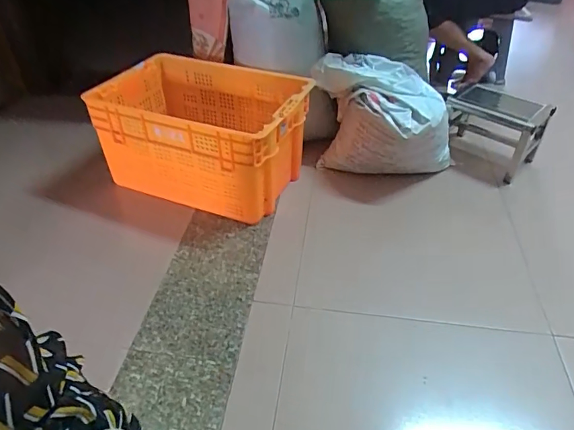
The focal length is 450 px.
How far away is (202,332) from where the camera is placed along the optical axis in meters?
1.066

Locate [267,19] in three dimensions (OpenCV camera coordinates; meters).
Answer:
(-0.068, -0.669, 1.539)

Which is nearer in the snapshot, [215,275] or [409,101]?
[215,275]

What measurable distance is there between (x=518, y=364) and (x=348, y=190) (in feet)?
2.554

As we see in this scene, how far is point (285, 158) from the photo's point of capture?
1.377 metres

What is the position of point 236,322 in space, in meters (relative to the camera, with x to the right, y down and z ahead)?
(-0.121, 0.259, 1.084)

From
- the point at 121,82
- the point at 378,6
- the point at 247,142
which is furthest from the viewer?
the point at 121,82

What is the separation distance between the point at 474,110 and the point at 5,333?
1.640 meters

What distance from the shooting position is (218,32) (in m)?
1.602

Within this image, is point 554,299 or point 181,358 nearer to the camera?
point 181,358

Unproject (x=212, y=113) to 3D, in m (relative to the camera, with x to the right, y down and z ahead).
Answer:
(-0.280, -0.378, 1.678)

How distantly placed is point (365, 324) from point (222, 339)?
13.25 inches

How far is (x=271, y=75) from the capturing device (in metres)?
1.461

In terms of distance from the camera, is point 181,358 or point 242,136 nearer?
point 181,358

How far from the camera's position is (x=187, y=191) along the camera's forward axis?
1.399 metres

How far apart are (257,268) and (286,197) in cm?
46.4

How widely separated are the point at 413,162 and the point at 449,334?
0.666 metres

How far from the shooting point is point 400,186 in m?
1.607

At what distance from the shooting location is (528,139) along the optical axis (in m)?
1.506

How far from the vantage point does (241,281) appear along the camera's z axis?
119.0 centimetres

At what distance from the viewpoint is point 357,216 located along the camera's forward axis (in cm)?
158.1

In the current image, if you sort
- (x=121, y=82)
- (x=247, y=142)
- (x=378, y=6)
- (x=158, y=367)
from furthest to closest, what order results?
(x=121, y=82) → (x=378, y=6) → (x=247, y=142) → (x=158, y=367)

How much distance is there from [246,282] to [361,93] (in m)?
0.720
